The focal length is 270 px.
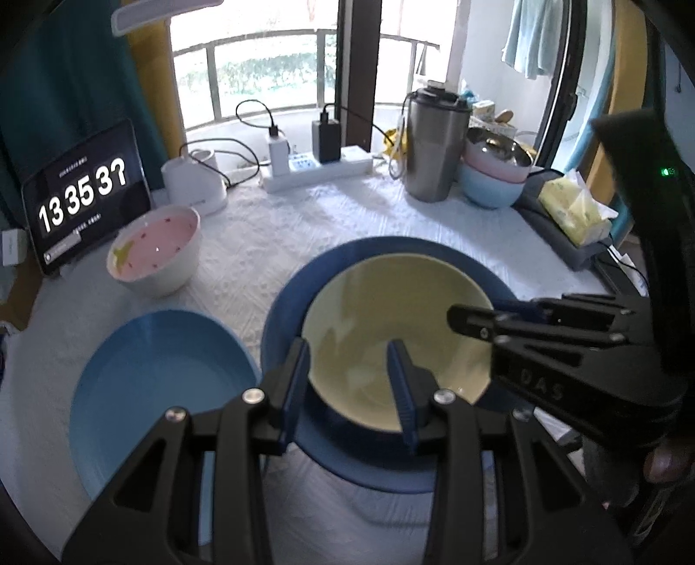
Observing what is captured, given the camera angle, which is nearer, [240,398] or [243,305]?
[240,398]

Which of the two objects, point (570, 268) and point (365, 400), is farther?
point (570, 268)

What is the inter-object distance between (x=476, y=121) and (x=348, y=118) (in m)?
0.264

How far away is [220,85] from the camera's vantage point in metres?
1.298

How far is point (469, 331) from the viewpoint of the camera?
0.138 metres

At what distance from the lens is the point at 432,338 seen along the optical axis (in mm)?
178

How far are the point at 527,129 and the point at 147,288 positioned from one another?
2.601 m

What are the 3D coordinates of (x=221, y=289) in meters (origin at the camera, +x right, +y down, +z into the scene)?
(-0.129, 0.010, 0.258)

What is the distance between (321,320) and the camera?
15.9cm

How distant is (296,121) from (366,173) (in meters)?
1.531

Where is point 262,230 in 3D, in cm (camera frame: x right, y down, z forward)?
(-10.5, -6.3, 32.1)

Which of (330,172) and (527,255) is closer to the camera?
(527,255)

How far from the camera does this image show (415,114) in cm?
28.8

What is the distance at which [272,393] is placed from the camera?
8.3cm

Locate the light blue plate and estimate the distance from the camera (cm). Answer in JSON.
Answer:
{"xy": [157, 383], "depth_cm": 17.6}

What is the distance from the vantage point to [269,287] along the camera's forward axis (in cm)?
26.3

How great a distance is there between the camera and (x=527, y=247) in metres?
0.318

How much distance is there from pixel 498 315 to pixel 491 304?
0.040m
